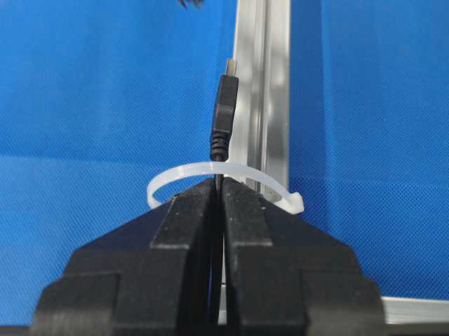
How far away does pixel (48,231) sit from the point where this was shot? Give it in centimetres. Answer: 22
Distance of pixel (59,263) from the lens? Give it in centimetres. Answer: 22
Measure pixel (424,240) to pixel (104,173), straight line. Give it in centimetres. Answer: 16
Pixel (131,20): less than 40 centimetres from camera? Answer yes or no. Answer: yes
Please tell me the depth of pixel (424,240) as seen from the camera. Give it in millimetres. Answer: 217
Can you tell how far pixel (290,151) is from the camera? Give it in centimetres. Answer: 24
